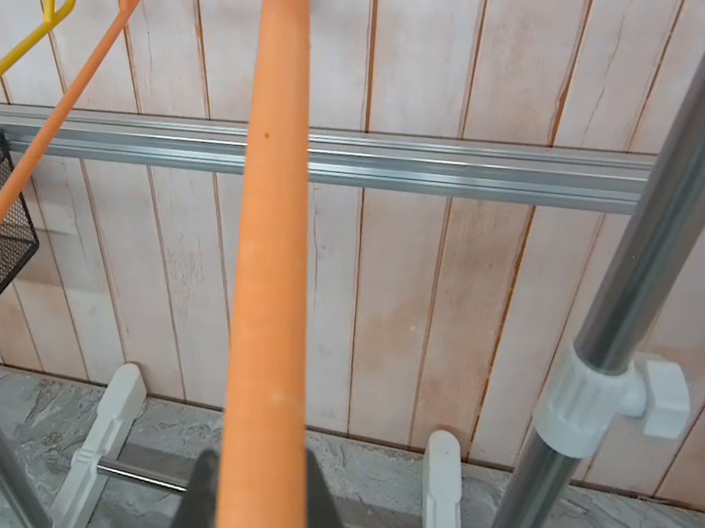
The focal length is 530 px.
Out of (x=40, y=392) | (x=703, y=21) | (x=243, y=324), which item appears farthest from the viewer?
(x=40, y=392)

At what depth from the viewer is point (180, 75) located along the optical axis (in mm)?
431

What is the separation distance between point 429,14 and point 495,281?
0.231 meters

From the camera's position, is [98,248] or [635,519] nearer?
[98,248]

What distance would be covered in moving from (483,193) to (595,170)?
7.8 cm

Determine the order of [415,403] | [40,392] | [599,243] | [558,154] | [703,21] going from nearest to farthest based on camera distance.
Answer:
1. [703,21]
2. [558,154]
3. [599,243]
4. [415,403]
5. [40,392]

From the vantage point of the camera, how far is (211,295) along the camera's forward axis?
583mm

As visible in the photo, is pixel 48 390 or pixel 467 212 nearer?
pixel 467 212

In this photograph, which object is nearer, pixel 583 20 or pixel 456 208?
pixel 583 20

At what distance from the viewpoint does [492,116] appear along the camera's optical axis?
1.351 ft

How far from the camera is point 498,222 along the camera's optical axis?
470 millimetres

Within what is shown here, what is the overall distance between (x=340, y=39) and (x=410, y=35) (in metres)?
0.051

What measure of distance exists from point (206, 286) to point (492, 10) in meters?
0.379

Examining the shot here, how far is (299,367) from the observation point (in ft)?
0.260

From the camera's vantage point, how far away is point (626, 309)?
22.6cm

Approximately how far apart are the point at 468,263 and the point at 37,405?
0.573m

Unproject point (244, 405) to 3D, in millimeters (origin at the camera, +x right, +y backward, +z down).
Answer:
(-15, -75, 18)

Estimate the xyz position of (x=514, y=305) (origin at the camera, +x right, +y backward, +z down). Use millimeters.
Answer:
(139, -519, 30)

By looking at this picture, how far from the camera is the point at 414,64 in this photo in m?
0.397

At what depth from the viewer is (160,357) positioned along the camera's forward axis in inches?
26.08

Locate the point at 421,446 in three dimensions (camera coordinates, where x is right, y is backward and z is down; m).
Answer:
(0.071, -0.665, 0.188)

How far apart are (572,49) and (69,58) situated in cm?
41.1

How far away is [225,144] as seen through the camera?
1.413ft
